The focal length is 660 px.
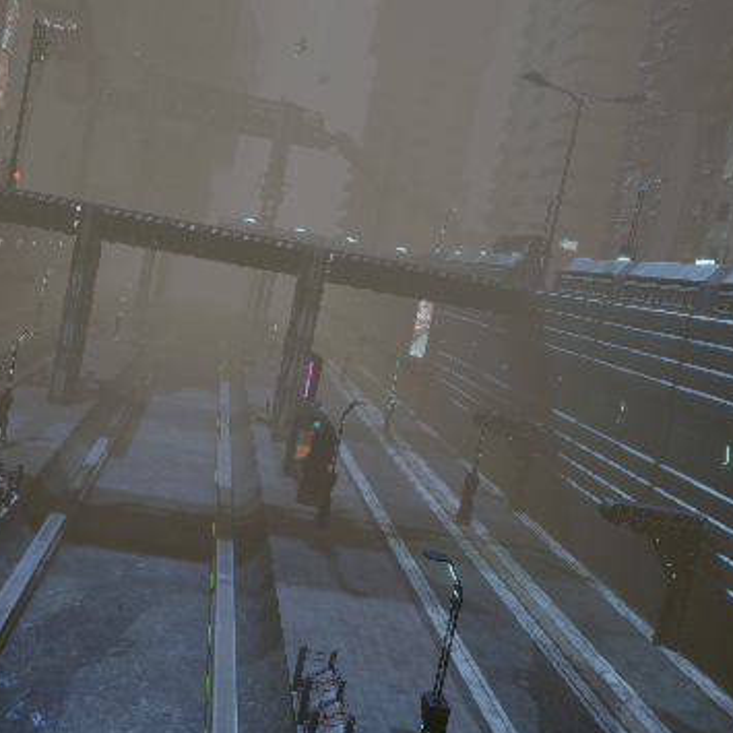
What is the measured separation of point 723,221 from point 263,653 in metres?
42.6

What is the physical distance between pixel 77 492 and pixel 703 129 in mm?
49226

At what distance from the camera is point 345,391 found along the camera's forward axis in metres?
61.8

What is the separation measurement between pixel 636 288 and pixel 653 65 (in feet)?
98.6

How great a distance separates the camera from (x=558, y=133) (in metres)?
71.9

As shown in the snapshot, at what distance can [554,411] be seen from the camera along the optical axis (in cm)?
3696

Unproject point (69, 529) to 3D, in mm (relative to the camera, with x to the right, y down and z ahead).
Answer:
(-11994, 6459, 25795)

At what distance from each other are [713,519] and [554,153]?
54.3 meters

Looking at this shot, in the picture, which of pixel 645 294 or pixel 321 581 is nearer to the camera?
pixel 321 581

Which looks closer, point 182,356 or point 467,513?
point 467,513

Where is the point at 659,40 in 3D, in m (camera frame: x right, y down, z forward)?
(22.30, -25.57, 52.77)

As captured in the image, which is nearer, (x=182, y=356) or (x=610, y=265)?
(x=610, y=265)

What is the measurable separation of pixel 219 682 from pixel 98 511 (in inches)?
486

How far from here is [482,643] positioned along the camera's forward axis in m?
23.7

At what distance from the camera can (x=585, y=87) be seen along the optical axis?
71698 millimetres

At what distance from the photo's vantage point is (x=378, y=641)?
72.6 ft

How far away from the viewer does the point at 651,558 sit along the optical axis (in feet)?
94.4

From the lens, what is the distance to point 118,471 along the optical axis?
108 ft

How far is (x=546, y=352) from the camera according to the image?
38.6 meters

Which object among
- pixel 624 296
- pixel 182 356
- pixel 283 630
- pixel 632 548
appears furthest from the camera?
pixel 182 356

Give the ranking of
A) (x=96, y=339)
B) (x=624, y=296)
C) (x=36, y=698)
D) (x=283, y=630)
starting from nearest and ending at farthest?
1. (x=36, y=698)
2. (x=283, y=630)
3. (x=624, y=296)
4. (x=96, y=339)

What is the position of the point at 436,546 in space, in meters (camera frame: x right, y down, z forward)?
(2.76, 7.65, 30.91)

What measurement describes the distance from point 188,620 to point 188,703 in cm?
388
